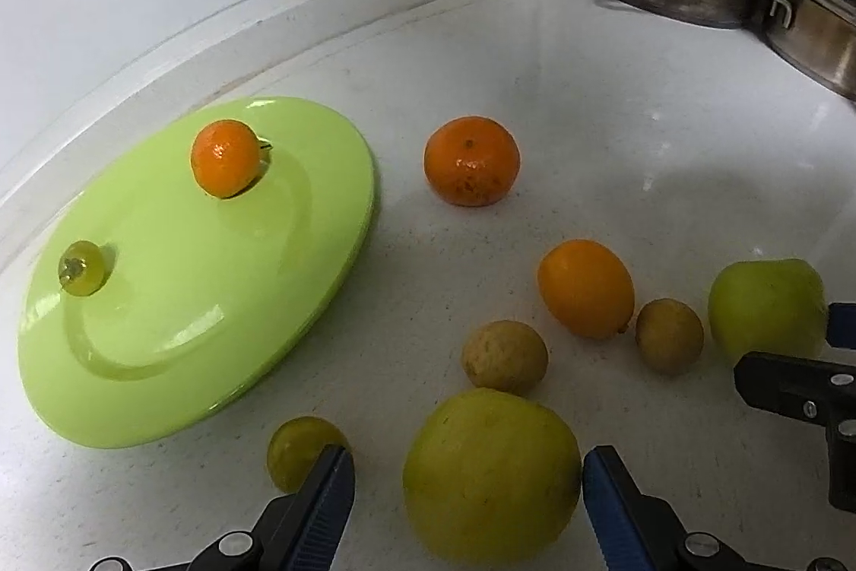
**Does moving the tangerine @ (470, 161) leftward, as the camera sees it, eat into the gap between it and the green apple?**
No

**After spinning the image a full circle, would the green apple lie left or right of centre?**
Right

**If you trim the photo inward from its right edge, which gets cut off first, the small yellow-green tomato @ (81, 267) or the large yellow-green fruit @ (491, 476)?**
The large yellow-green fruit

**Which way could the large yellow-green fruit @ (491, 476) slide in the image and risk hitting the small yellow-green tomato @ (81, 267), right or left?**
Left

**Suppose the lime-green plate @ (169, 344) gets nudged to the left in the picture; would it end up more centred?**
No

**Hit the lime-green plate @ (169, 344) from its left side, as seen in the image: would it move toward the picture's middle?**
Yes

